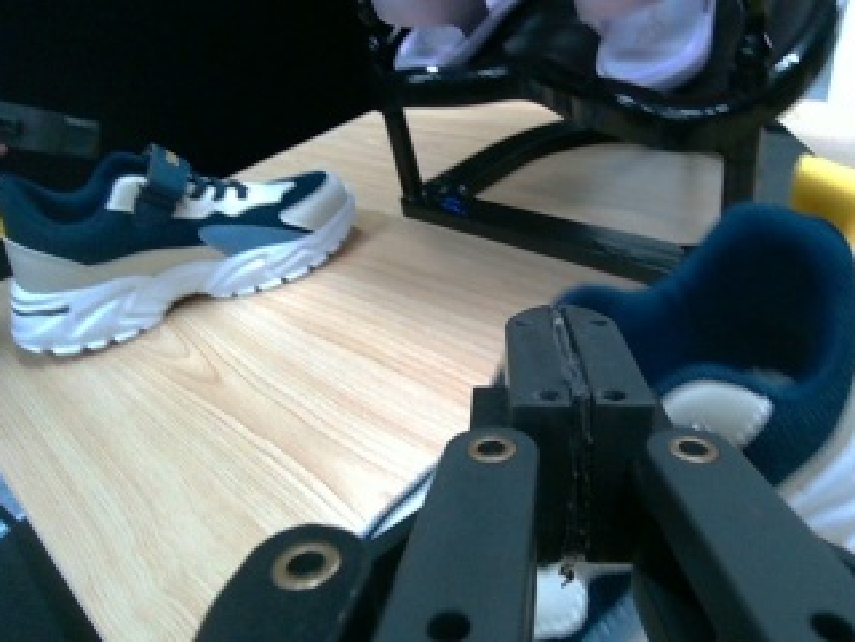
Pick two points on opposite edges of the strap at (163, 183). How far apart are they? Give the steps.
True size ≈ 4.5 cm
Opposite edges: (154, 224), (171, 153)
Size in pixels = sqrt((171 - 154)^2 + (224 - 153)^2) = 73 px
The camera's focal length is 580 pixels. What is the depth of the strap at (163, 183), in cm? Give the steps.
Distance from the camera = focal length * true size / size in pixels = 580 * 4.5 / 73 = 35.8 cm
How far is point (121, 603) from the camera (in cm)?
21.7
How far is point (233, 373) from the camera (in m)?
0.32
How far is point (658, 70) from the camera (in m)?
0.26
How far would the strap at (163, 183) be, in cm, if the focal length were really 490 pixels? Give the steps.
Distance from the camera = focal length * true size / size in pixels = 490 * 4.5 / 73 = 30.2 cm
